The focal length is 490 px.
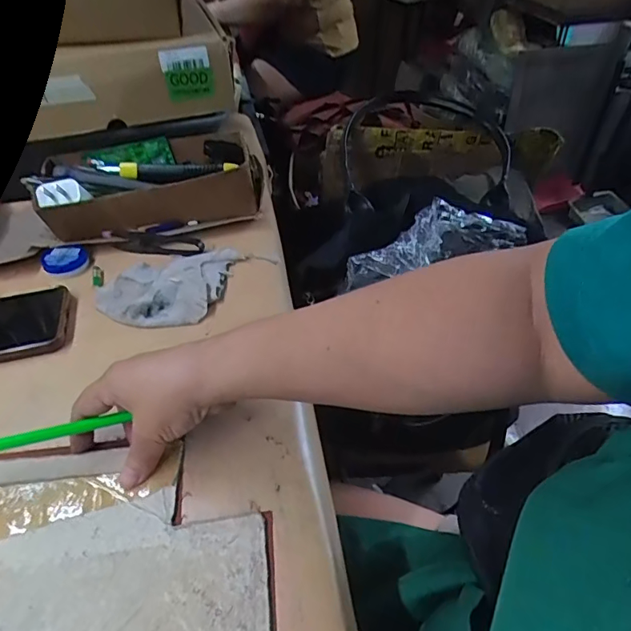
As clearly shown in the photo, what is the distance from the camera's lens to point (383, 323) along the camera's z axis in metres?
0.263

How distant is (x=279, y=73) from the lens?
4.721 feet

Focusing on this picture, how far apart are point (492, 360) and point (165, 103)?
1.451 ft

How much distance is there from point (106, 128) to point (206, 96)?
0.111 m

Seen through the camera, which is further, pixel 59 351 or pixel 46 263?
pixel 46 263

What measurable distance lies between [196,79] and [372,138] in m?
0.268

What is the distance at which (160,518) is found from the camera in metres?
0.301

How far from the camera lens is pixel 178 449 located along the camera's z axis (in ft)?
1.103

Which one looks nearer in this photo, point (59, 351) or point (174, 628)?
point (174, 628)

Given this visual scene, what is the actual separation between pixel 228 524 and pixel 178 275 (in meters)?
0.240

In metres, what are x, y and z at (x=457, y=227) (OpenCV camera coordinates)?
(0.178, -0.111, 0.610)

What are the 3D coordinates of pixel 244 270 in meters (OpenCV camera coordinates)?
(-0.069, -0.044, 0.474)

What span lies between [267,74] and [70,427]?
138.5cm

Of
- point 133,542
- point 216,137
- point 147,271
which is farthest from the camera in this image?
point 216,137

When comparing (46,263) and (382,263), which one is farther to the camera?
(382,263)

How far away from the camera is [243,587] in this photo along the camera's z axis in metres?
0.270

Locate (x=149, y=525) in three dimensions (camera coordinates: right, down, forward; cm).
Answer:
(-10.2, 12.8, 29.8)

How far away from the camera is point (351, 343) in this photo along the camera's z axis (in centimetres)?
26.6

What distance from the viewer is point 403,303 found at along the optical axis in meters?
0.266

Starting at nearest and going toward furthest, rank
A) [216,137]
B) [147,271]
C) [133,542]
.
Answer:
[133,542]
[147,271]
[216,137]

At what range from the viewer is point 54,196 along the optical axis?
47.7 cm

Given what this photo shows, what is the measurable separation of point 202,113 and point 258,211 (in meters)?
0.125

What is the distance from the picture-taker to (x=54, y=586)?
0.276 meters
